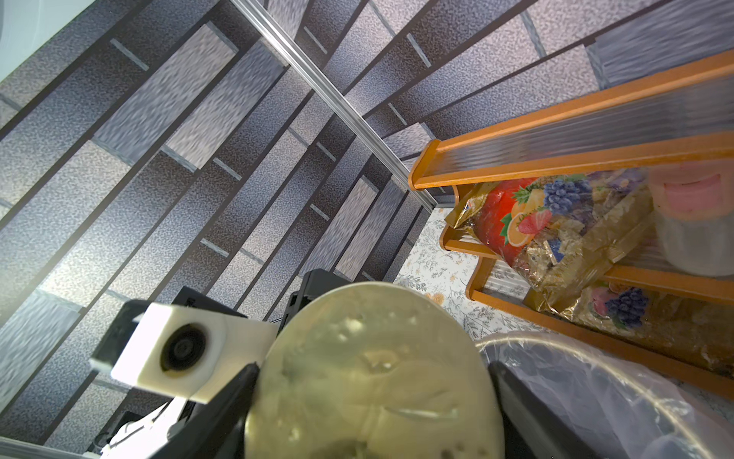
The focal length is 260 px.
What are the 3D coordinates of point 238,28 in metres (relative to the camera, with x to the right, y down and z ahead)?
(-0.331, -0.474, 0.640)

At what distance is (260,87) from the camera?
677 mm

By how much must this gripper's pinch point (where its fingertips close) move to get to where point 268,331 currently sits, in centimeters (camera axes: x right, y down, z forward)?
(-6.4, 0.7, 6.4)

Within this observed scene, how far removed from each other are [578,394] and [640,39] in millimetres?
413

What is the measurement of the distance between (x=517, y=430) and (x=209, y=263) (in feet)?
2.409

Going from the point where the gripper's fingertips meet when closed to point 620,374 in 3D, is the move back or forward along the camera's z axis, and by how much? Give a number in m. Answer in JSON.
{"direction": "forward", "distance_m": 0.079}

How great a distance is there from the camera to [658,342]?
1.086 ft

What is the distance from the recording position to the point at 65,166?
51.7 cm

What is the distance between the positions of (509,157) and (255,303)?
687 millimetres

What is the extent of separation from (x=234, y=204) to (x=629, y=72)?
79.7cm

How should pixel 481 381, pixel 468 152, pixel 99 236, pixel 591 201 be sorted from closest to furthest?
1. pixel 481 381
2. pixel 591 201
3. pixel 468 152
4. pixel 99 236

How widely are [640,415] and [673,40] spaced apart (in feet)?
1.358

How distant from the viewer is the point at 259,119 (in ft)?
2.242

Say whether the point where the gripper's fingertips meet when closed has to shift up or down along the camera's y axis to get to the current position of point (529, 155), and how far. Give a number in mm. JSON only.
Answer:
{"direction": "up", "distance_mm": 139}

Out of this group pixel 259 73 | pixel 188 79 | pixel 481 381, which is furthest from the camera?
pixel 259 73

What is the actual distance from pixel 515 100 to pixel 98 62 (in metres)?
0.837

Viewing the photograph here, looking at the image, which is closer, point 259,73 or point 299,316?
point 299,316

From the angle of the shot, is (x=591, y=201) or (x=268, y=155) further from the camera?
(x=268, y=155)

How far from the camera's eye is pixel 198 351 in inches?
4.66

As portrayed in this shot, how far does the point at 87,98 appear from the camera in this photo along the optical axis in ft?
1.711

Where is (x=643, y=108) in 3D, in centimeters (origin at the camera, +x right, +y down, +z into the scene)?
(26.1, -11.0, 24.5)

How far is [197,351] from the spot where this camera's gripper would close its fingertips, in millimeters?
84

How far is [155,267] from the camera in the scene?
601 mm

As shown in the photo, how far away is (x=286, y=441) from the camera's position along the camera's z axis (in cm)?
7.2

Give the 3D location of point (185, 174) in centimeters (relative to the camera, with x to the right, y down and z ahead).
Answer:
(-44.3, -12.8, 61.3)

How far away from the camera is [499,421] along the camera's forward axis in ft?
0.252

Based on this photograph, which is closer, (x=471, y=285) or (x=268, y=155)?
(x=471, y=285)
